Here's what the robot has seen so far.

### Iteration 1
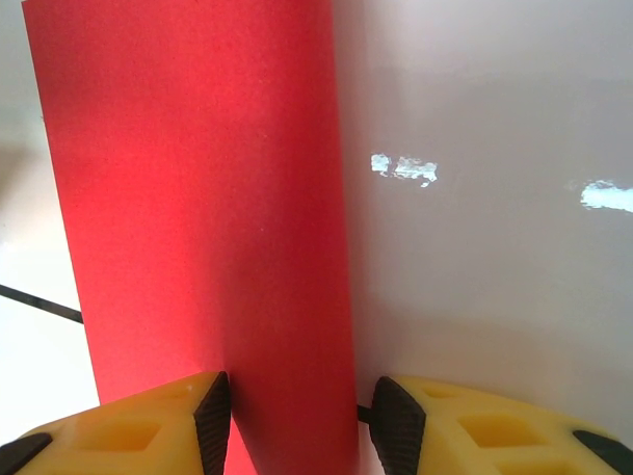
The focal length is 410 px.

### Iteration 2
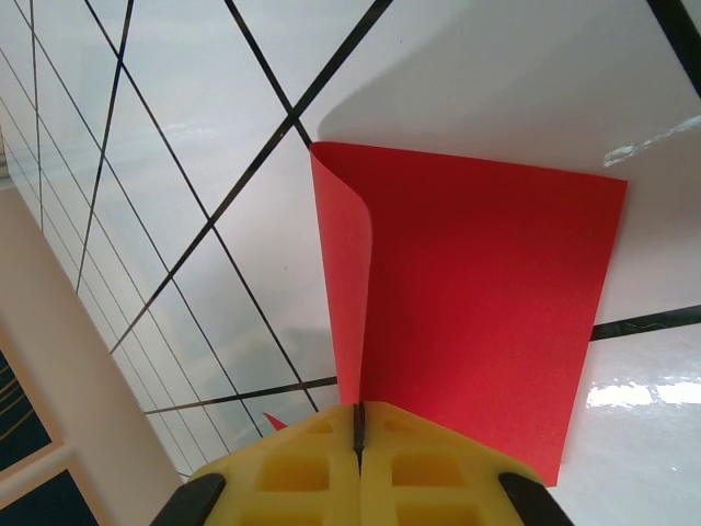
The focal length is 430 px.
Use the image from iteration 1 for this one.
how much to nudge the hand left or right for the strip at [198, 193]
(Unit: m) Left 0.023 metres.
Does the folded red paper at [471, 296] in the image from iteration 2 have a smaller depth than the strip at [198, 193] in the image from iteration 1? No.

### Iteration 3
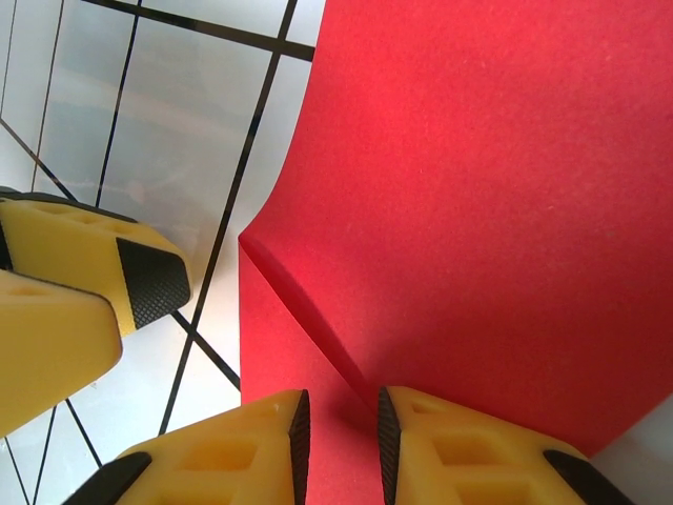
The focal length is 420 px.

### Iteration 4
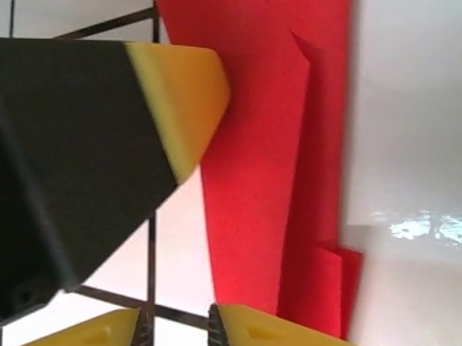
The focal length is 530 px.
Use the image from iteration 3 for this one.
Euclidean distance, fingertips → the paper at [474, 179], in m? About 0.057 metres.
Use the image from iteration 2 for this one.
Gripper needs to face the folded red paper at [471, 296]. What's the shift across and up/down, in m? Right 0.030 metres, then up 0.014 metres.
